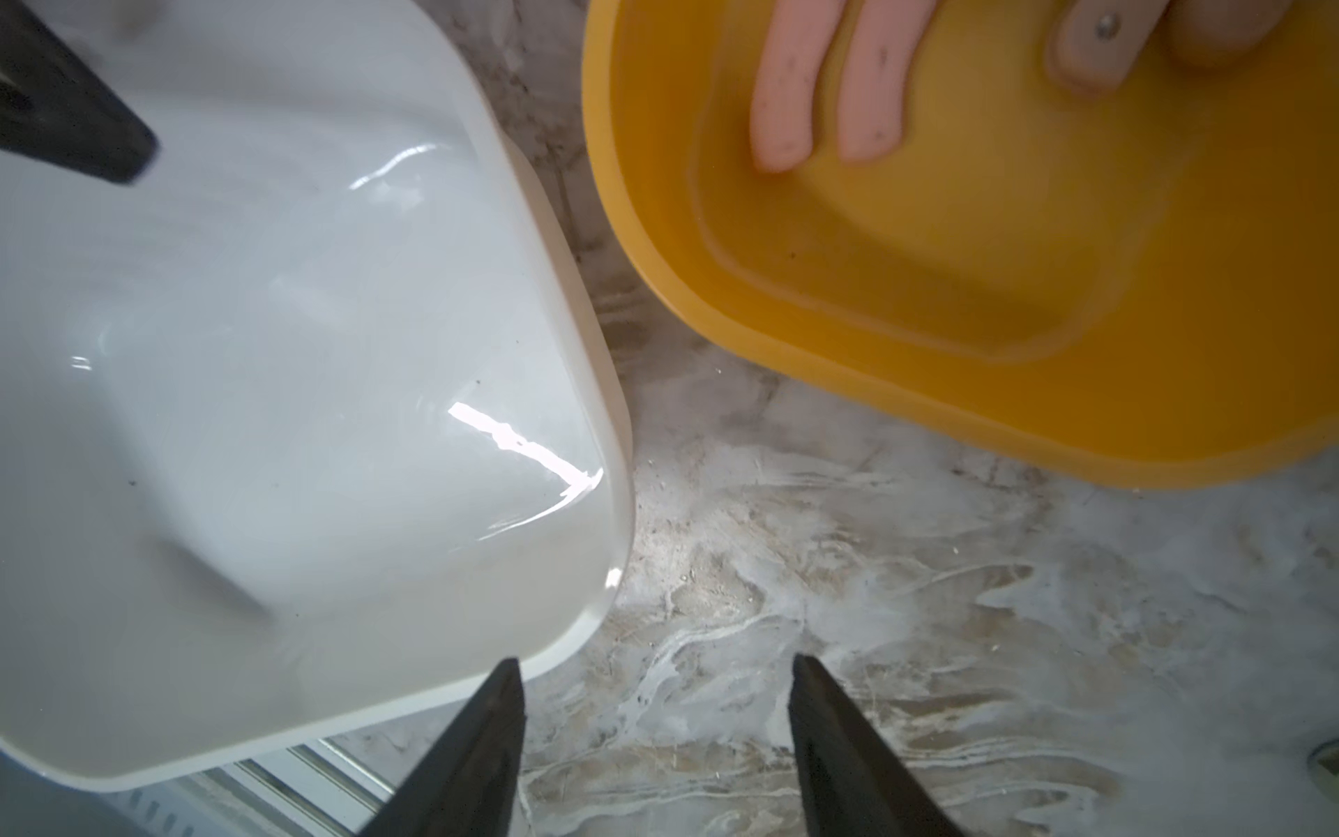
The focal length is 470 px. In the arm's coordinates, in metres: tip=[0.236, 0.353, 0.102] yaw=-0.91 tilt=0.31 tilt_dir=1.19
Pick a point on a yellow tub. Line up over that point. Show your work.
Yellow tub: at (943, 405)
Spot straight below the gripper: (699, 514)
Gap right in the image ≈ 0.054 m
Gap up in the image ≈ 0.052 m
Image right, in the arm's axes = (cos(yaw), sin(yaw)) = (cos(-0.91), sin(-0.91)) = (0.614, -0.790)
Image up, in the arm's axes = (-sin(yaw), cos(yaw)) = (0.790, 0.614)
Move = gap right · image right + gap up · image up = 0.054 · (0.614, -0.790) + 0.052 · (0.790, 0.614) = (0.074, -0.011) m
New position = tip + move = (0.236, 0.353) + (0.074, -0.011) = (0.310, 0.342) m
Distance to move = √(0.074² + (-0.011)²) = 0.075 m
Lined up already (within 0.02 m)? 0.075 ≥ 0.02, so no
